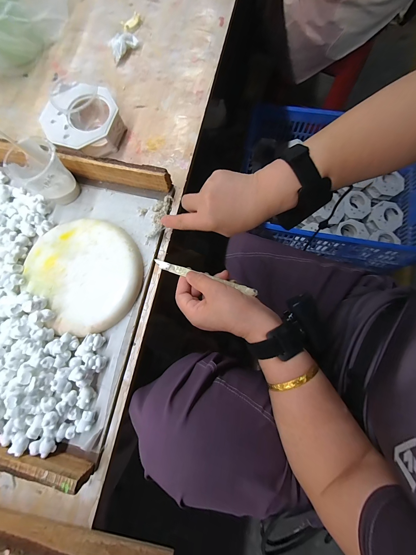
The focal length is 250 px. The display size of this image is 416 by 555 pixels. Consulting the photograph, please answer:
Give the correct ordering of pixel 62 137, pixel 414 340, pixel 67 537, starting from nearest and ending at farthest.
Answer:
pixel 414 340 → pixel 67 537 → pixel 62 137

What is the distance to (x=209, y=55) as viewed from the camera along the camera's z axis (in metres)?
0.445

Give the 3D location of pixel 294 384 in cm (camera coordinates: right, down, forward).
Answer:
(9.3, 11.5, 26.6)

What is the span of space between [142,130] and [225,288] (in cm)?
31.3

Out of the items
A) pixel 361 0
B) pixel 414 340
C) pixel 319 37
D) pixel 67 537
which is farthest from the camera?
pixel 319 37

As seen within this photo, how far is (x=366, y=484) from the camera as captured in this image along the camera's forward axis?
210 millimetres

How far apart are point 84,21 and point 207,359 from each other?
66.5cm

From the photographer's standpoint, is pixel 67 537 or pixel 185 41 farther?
pixel 185 41

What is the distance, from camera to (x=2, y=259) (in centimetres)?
33.2

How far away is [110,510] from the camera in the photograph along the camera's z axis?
2.568 ft

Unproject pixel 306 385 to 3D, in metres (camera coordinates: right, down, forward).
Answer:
(0.105, 0.116, 0.263)

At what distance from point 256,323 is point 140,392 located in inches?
7.11

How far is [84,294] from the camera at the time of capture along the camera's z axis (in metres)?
0.330

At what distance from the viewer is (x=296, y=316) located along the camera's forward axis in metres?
0.302

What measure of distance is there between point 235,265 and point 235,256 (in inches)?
0.77

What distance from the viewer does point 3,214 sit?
36.8 cm

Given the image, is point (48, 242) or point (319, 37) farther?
point (319, 37)

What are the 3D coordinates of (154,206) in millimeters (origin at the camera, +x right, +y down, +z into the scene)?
(-80, -106, 367)

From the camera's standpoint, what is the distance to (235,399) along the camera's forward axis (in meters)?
0.267

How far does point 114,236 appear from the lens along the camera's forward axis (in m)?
0.341

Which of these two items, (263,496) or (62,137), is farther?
(62,137)

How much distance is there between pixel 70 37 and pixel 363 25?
2.733 ft

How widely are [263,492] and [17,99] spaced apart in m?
0.685
